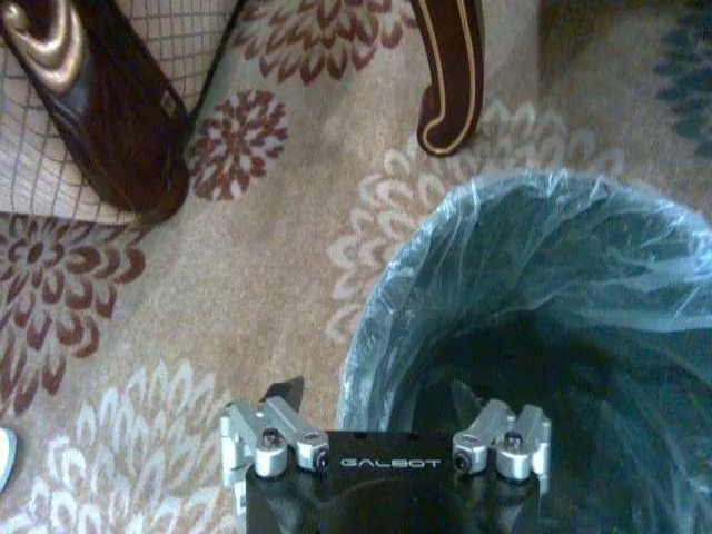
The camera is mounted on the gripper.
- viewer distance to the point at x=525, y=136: 60.2 centimetres
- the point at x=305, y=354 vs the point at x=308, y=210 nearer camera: The point at x=305, y=354
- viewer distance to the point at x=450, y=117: 59.8 centimetres
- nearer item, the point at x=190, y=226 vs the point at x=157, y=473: The point at x=157, y=473
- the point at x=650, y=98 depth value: 57.7 centimetres
